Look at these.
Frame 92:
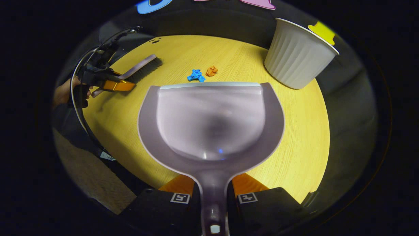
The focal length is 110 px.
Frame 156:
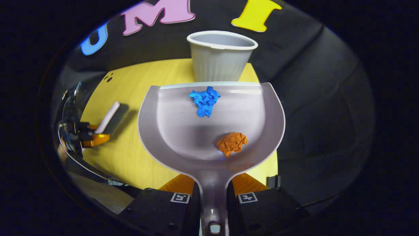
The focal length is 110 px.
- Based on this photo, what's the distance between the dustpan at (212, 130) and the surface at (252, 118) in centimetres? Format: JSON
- {"value_cm": 6.7}
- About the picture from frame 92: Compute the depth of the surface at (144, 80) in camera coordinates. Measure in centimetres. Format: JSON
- {"value_cm": 30.3}
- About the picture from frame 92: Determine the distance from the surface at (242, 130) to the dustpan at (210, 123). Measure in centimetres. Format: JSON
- {"value_cm": 4.9}
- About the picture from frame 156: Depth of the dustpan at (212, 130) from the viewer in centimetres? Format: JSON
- {"value_cm": 16.1}
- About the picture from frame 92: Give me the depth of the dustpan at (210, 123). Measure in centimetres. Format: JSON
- {"value_cm": 16.4}
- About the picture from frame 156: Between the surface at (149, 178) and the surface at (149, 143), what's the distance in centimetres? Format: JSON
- {"value_cm": 19.0}
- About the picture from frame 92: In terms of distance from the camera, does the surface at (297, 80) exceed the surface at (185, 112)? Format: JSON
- {"value": true}
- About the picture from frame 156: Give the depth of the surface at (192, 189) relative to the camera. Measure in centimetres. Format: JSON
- {"value_cm": 8.4}
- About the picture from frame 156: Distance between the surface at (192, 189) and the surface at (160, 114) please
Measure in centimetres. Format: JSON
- {"value_cm": 13.4}
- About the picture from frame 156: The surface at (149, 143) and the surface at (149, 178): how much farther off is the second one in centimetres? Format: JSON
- {"value_cm": 9.4}
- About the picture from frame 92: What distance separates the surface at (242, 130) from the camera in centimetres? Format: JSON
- {"value_cm": 15.9}
